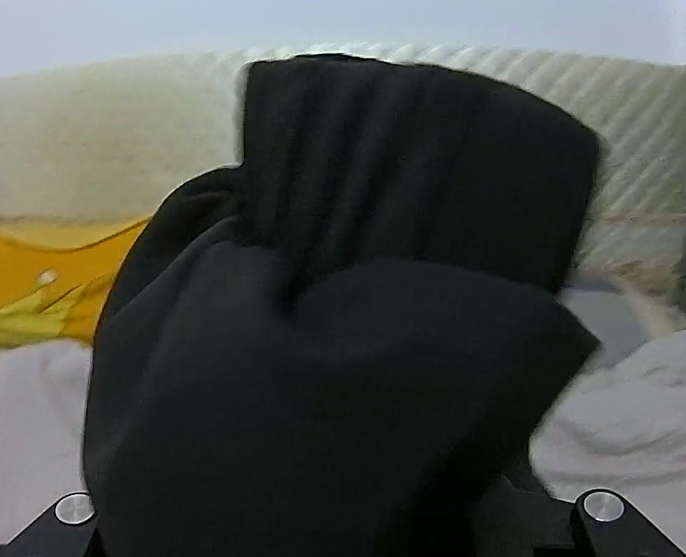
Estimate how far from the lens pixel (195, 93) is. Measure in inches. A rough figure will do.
36 inches
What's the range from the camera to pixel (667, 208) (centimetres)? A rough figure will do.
94 centimetres
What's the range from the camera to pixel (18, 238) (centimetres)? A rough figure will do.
97 centimetres
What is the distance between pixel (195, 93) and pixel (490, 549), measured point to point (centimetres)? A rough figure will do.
100 centimetres
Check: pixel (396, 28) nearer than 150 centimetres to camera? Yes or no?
yes
